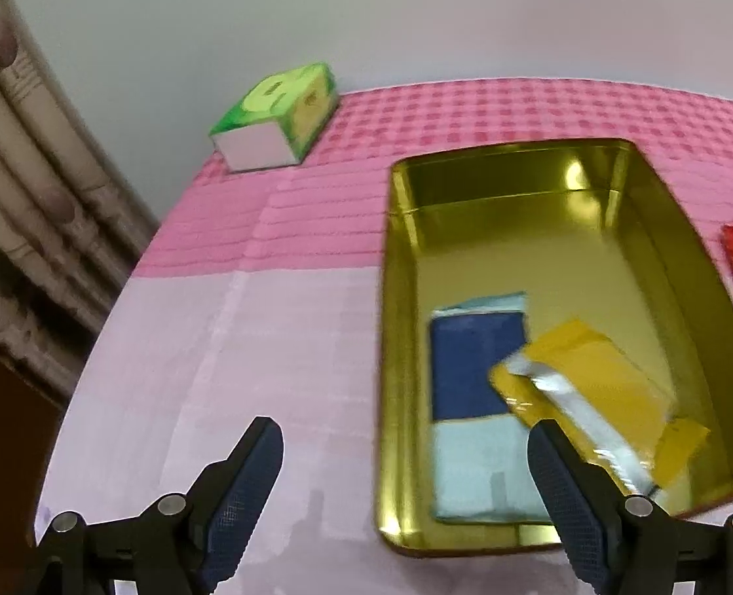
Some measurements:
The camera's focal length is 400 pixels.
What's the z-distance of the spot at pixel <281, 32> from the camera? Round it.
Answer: 16 in from the camera.
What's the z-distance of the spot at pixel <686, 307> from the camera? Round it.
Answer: 7 in from the camera.
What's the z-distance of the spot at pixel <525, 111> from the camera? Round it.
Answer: 14 in from the camera.
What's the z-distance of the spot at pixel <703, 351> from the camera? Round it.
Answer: 6 in from the camera.
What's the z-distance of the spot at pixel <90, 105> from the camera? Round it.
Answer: 21 in from the camera.
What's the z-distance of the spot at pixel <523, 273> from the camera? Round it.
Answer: 9 in from the camera.
